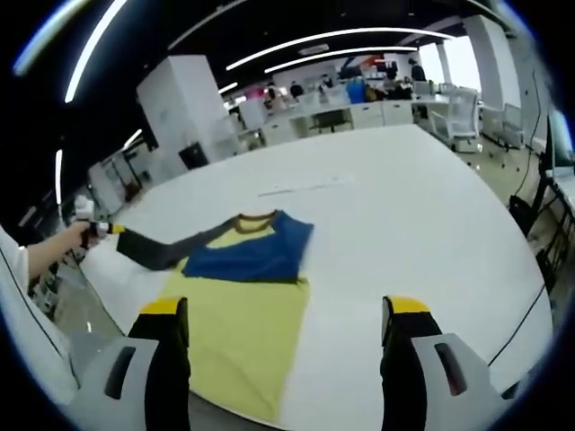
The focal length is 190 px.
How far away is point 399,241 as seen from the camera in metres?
0.308

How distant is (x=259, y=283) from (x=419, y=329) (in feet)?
1.015

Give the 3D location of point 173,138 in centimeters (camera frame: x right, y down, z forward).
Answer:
(-189.5, -133.8, 269.1)

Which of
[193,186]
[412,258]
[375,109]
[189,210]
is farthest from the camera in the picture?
[375,109]

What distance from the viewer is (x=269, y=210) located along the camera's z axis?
1.768ft

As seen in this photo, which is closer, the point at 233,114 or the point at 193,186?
the point at 193,186

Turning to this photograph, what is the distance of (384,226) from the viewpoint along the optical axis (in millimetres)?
349

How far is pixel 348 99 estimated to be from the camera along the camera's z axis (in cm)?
200.3

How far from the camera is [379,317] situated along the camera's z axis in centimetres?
21.7

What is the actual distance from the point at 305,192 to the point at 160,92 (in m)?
3.345

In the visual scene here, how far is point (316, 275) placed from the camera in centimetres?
31.7

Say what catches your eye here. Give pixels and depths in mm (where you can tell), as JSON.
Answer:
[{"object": "garment", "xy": [243, 311], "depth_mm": 298}, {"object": "table", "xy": [423, 215], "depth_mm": 329}, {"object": "brown collar band", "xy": [256, 220]}, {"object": "thin pale strip", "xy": [300, 189], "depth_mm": 584}, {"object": "yellow hem", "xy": [229, 382]}]

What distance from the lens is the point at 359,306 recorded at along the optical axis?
24.3 centimetres

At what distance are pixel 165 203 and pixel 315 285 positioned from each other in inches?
41.18

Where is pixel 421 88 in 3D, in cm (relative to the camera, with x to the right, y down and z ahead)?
(235.9, -219.6, 205.3)

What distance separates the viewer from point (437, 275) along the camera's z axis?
0.222m

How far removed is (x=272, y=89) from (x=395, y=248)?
489.8 centimetres

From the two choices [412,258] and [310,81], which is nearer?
[412,258]
